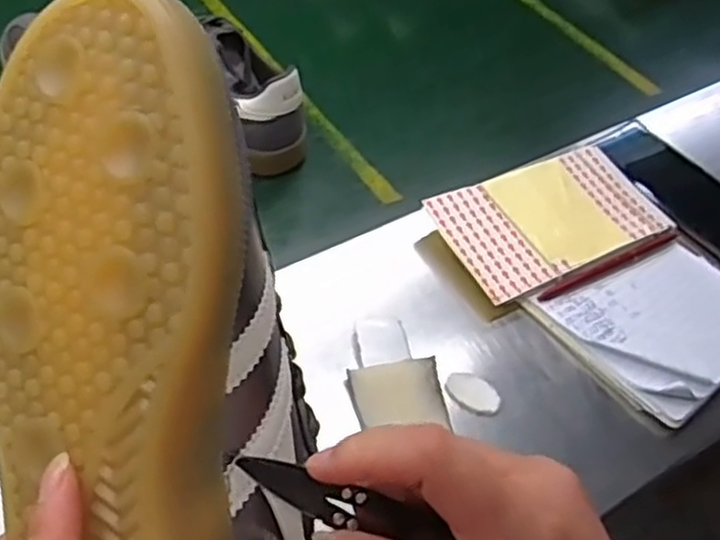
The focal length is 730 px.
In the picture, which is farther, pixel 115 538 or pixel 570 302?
pixel 570 302

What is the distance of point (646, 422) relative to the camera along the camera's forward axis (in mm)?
549

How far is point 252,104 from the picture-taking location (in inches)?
24.23

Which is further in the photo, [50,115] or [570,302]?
[570,302]

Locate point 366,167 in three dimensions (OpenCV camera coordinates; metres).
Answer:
(0.004, -0.098, 0.695)

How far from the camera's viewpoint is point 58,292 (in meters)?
0.216

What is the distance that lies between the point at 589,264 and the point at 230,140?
1.480 ft

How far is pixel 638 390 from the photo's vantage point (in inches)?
21.51

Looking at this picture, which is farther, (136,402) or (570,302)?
(570,302)

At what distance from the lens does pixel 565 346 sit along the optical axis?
1.869ft

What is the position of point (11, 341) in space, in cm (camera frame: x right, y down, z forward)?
(-11.2, 2.3, 22.6)

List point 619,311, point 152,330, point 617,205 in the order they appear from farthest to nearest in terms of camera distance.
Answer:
point 617,205 > point 619,311 > point 152,330

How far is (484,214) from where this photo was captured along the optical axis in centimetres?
61.5

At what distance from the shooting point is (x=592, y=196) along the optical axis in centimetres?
65.4

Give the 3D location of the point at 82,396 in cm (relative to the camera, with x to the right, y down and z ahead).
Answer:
(-8.4, 3.8, 21.4)

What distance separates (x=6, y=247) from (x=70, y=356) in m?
0.043

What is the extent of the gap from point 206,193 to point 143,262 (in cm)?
2.8

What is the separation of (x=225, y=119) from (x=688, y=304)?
0.490m

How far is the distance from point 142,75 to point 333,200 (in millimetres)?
468

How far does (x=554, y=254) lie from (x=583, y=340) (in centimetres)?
7.3

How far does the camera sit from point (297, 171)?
68.3cm

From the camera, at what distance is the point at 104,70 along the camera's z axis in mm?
209

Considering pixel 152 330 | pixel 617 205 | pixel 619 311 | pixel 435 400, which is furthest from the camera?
pixel 617 205
